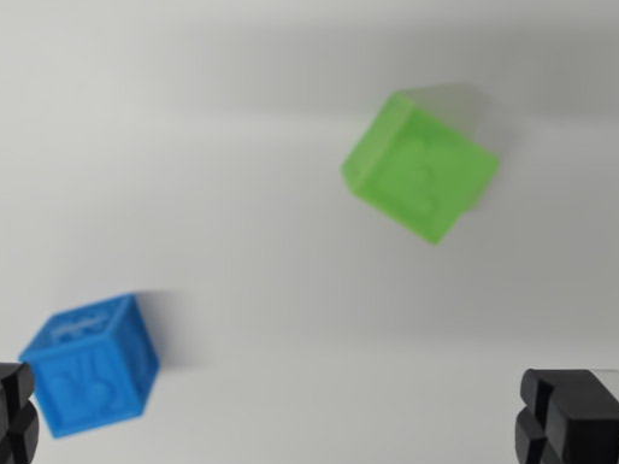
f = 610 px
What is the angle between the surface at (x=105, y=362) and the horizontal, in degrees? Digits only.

3

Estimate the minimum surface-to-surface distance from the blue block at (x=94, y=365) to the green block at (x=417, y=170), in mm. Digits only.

146

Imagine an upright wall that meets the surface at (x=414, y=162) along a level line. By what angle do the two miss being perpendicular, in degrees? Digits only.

2

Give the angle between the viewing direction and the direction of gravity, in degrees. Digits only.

18

